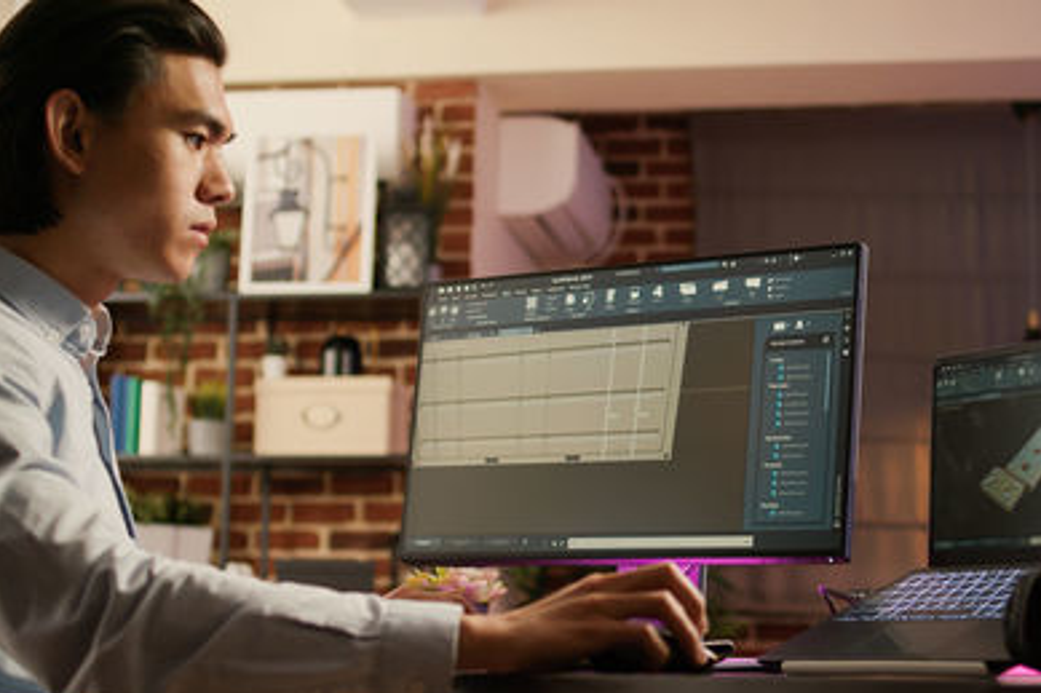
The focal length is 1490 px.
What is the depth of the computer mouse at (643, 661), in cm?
101.7
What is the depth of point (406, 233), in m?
4.254
